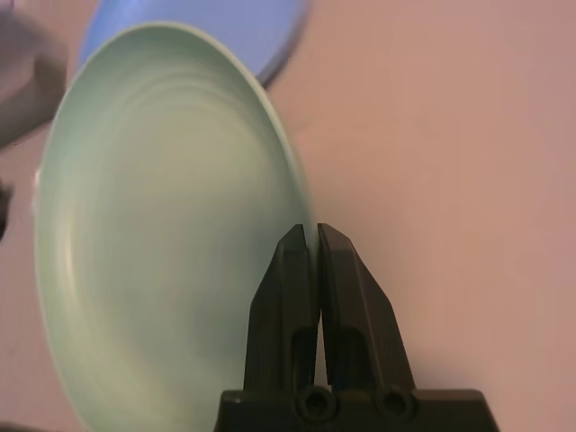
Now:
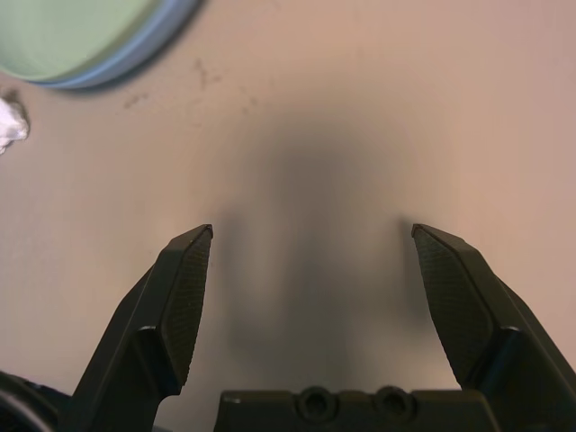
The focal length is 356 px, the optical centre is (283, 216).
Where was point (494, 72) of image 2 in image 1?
[565, 111]
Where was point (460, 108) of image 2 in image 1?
[538, 144]
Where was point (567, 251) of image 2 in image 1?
out of view
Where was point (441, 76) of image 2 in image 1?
[513, 118]
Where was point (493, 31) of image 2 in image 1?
[556, 79]
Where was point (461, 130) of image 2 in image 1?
[543, 163]
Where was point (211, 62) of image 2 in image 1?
[282, 122]
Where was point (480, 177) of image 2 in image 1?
[573, 204]
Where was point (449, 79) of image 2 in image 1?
[521, 121]
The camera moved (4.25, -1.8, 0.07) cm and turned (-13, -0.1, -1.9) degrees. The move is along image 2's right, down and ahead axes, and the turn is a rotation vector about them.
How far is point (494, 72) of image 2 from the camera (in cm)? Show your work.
In image 1: (565, 111)
Lens distortion: small
Corrected for the turn = (565, 111) rotated by (13, 0.1, 1.9) degrees = (599, 26)
Parallax in x = 599 − 494 = 105 px
Pixels from centre = 599 − 283 = 316 px
Depth = (focal length × move right − pixels from centre × move ahead) ÷ parallax = (356 × 4.25 − 316 × 0.07) ÷ 105 = (1513 − 22.12) ÷ 105 = 1490.88 ÷ 105 = 14.2 cm
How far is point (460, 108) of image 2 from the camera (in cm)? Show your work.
In image 1: (538, 144)
Lens distortion: small
Corrected for the turn = (538, 144) rotated by (13, 0.1, 1.9) degrees = (562, 64)
Parallax in x = 562 − 460 = 102 px
Pixels from centre = 562 − 283 = 279 px
Depth = (focal length × move right − pixels from centre × move ahead) ÷ parallax = (356 × 4.25 − 279 × 0.07) ÷ 102 = (1513 − 19.53) ÷ 102 = 1493.47 ÷ 102 = 14.6 cm
